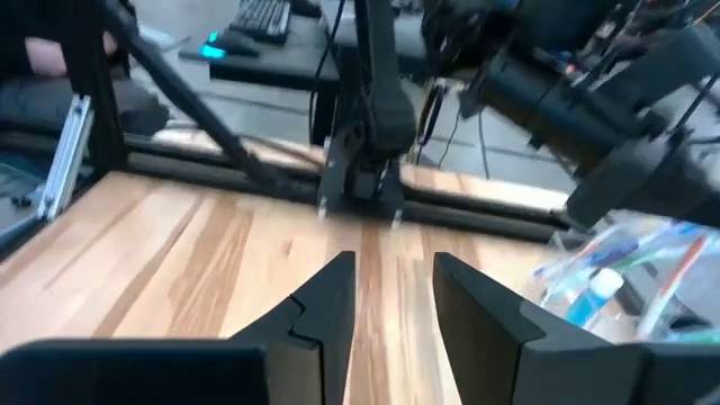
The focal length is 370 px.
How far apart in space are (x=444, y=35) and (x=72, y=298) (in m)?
0.43

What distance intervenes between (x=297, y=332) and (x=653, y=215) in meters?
0.30

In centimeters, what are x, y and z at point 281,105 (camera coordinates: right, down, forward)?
(-61.4, -76.4, 283.3)

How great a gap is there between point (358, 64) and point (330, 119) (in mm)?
151

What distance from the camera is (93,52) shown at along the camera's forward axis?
1.383 ft

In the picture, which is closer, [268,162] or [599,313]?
[599,313]

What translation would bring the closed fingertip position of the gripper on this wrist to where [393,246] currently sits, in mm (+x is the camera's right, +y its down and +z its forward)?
(33, 41, 389)

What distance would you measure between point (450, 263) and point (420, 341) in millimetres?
320

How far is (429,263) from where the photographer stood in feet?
1.59

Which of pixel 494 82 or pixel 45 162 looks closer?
pixel 494 82

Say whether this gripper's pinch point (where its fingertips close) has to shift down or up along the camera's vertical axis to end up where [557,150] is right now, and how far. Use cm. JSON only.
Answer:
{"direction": "up", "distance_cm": 5.9}

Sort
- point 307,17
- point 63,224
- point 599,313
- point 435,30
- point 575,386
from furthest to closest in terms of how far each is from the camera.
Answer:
point 307,17, point 63,224, point 599,313, point 435,30, point 575,386

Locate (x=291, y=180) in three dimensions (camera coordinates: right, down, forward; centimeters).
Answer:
(-10.2, -3.4, 54.2)

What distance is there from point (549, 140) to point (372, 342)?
0.822 ft

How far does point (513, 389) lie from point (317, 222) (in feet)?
1.51

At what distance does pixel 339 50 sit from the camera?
81.9 centimetres

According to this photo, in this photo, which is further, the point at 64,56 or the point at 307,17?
the point at 307,17

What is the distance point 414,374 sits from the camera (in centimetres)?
35.3

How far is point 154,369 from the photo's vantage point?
36 mm

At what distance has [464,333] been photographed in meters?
0.08

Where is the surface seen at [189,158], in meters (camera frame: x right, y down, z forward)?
(-0.260, -0.069, 0.552)

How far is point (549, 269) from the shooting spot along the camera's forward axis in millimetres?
463

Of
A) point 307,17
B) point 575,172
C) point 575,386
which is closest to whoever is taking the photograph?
point 575,386

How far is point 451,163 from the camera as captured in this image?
8.816 feet

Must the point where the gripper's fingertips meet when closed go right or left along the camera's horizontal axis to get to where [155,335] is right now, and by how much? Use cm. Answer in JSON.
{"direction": "left", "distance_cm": 20.1}

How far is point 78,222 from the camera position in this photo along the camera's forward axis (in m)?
0.43

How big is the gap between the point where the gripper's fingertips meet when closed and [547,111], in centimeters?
22.1
